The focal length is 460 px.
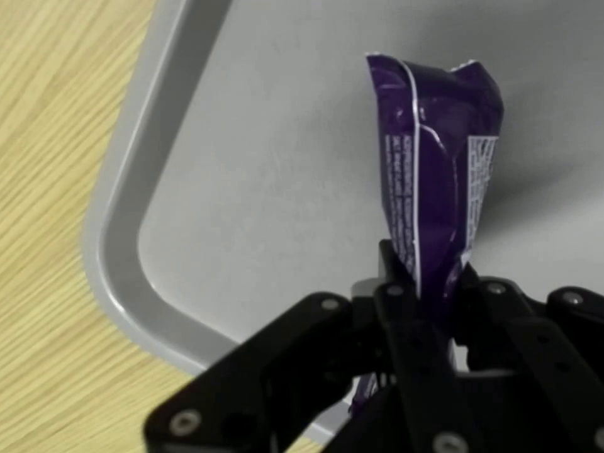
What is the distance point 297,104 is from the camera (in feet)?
0.628

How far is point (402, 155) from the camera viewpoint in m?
0.123

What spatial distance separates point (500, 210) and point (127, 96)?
161 mm

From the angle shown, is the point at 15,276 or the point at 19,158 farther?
the point at 15,276

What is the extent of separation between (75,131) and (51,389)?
16.9 cm

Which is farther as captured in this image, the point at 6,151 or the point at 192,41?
the point at 6,151

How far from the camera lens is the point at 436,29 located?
169mm

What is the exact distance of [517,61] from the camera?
16.7cm

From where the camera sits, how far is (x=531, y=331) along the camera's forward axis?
0.095 metres

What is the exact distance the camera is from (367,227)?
8.13 inches

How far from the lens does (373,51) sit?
177 mm

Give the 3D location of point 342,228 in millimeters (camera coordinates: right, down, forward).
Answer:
(19, 1, 209)

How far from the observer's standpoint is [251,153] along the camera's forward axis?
0.670ft

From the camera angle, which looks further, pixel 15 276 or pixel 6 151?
pixel 15 276

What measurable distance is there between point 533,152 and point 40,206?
234 millimetres

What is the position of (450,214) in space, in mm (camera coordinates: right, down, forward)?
(41, -3, 124)

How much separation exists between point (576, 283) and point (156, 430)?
18.5cm

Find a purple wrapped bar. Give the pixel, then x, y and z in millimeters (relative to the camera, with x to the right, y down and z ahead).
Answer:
[440,163], at (37, -17, 120)
